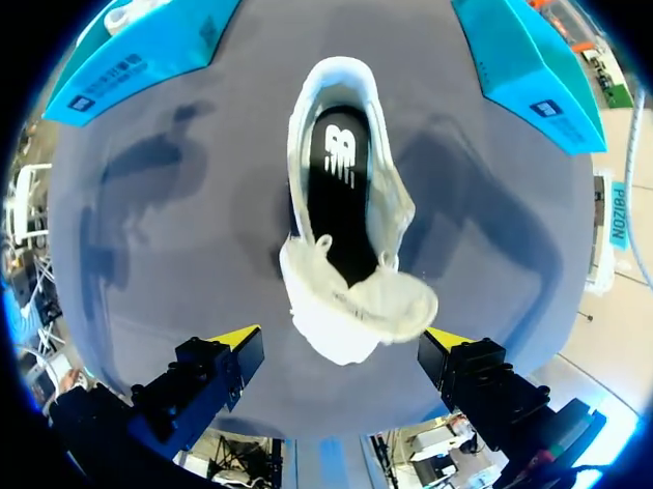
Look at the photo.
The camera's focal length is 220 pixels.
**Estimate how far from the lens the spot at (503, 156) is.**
I'd say 9.4 inches.

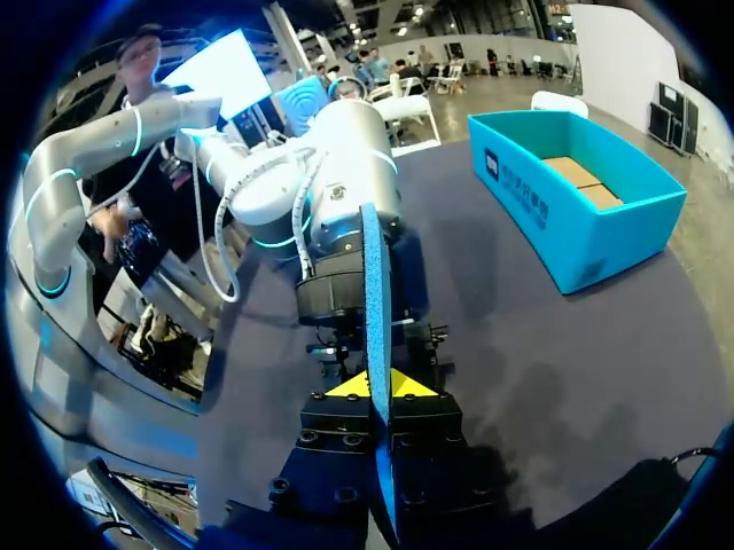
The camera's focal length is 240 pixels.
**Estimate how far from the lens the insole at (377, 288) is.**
I'd say 4.0 inches.

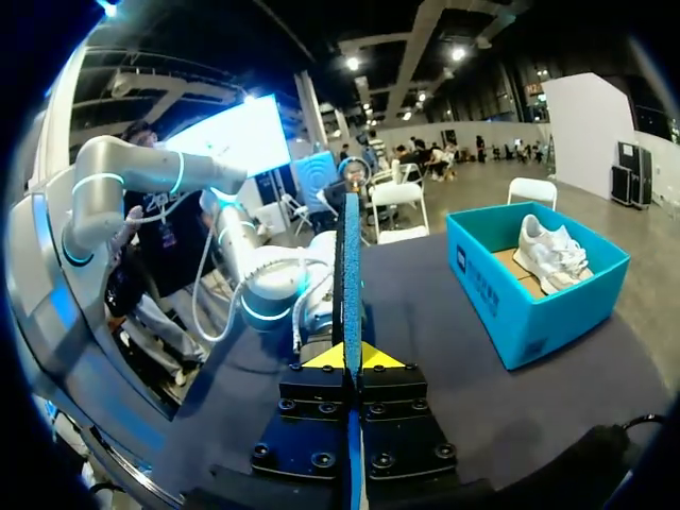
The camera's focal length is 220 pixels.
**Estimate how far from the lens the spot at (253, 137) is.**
I'd say 56.9 inches.

